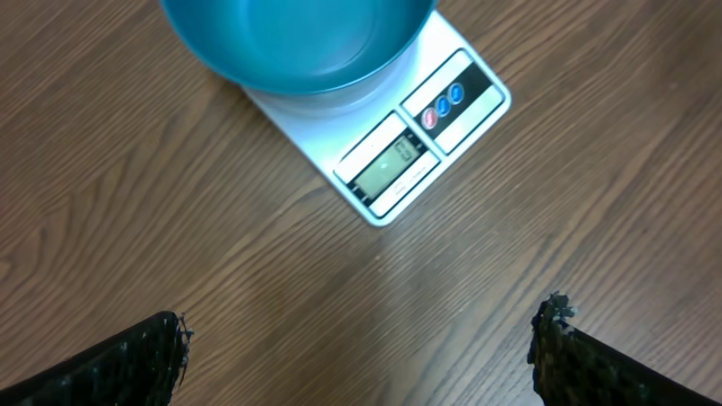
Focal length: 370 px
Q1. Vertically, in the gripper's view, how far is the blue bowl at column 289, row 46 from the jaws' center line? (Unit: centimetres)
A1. up 5.8 cm

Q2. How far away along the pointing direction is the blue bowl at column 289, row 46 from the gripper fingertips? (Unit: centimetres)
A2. 22.0 cm

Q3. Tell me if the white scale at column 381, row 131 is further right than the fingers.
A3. yes

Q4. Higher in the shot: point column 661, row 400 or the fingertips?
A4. the fingertips

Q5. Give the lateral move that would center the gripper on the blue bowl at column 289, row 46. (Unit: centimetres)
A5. left 5.3 cm

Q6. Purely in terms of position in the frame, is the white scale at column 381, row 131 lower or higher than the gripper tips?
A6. higher

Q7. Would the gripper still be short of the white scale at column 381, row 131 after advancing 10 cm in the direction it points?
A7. yes

